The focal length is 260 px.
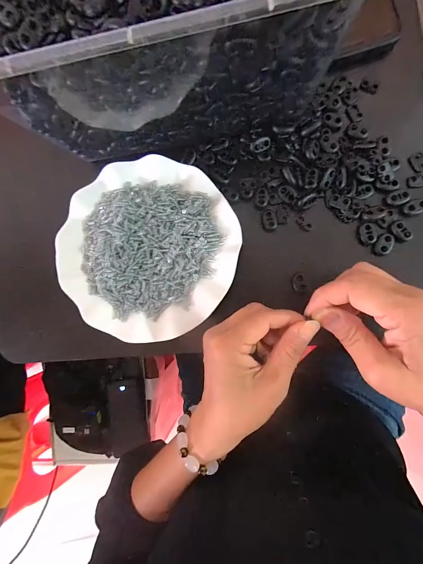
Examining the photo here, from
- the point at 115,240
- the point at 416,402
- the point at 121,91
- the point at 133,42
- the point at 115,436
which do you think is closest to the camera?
the point at 133,42

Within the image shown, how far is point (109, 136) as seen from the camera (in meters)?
0.259

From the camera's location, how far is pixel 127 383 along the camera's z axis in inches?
22.95

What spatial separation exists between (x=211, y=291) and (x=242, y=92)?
171 millimetres

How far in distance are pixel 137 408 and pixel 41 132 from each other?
53.6 cm

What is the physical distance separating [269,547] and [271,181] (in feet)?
1.262

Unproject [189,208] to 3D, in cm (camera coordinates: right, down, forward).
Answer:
(-2.1, -7.1, 25.6)

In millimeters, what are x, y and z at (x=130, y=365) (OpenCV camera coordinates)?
(-181, 185, 588)

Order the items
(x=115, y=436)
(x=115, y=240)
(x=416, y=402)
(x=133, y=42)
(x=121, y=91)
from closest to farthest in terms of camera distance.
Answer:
(x=133, y=42) < (x=416, y=402) < (x=121, y=91) < (x=115, y=240) < (x=115, y=436)

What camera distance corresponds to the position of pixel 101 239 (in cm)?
26.4

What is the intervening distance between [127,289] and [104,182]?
0.383ft

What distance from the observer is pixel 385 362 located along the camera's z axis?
180 mm

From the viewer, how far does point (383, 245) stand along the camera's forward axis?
0.252 metres

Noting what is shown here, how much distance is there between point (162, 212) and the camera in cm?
25.8

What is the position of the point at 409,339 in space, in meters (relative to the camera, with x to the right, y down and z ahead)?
(0.126, 0.036, 0.169)

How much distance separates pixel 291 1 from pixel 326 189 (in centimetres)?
15.4

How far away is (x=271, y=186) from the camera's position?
10.69 inches

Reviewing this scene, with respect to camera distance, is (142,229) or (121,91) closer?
(121,91)

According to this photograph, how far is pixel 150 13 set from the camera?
0.509 ft

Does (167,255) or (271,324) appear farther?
(167,255)

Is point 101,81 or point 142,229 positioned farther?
point 142,229

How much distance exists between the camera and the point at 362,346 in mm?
188

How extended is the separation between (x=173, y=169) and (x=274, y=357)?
206 millimetres
